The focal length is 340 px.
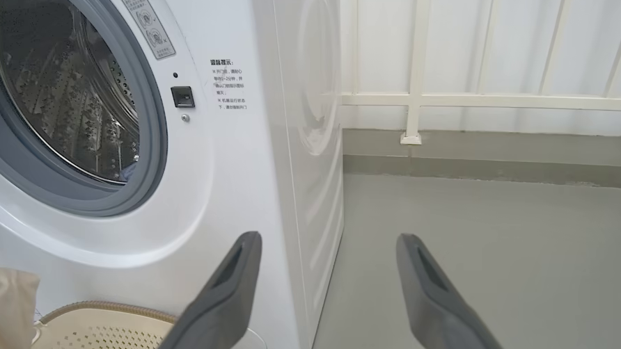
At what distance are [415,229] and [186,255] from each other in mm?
559

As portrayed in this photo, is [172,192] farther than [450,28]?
No

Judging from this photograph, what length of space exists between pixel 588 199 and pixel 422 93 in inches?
20.38

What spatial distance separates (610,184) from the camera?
0.90 meters

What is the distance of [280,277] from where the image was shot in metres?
0.42

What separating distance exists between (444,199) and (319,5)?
642mm

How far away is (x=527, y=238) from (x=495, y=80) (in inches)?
19.51

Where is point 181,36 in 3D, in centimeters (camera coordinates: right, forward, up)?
(-11.8, 31.9, 12.7)

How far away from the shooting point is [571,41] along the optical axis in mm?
915

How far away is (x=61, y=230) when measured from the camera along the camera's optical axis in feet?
1.62

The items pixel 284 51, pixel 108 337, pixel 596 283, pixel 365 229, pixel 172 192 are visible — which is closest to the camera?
pixel 284 51

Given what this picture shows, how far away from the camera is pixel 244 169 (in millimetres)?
353

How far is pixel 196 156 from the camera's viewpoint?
0.38 metres

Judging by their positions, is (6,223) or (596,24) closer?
(6,223)

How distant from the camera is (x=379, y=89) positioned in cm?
106.9

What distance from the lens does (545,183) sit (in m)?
0.93

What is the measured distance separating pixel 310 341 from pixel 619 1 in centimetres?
111.8

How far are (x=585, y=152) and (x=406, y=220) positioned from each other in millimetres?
598

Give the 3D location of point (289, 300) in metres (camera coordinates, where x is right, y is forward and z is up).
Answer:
(-0.026, 0.433, -0.162)

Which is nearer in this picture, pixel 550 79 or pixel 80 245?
pixel 80 245

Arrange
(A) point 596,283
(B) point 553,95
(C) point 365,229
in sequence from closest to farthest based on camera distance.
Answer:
(A) point 596,283 → (C) point 365,229 → (B) point 553,95

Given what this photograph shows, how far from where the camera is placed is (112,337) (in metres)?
0.54

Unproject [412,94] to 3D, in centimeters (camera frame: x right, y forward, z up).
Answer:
(30.0, 100.8, 23.6)
